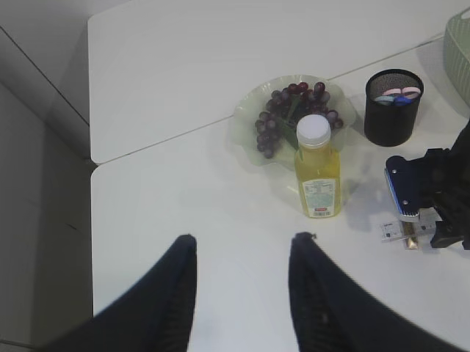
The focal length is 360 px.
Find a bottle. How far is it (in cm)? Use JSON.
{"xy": [317, 160], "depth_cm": 45.7}
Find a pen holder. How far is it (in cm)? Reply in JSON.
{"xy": [389, 124], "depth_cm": 57.6}
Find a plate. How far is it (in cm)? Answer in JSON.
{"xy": [244, 132], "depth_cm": 67.4}
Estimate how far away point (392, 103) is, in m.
0.541
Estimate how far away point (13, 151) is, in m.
1.130
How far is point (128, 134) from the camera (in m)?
0.795
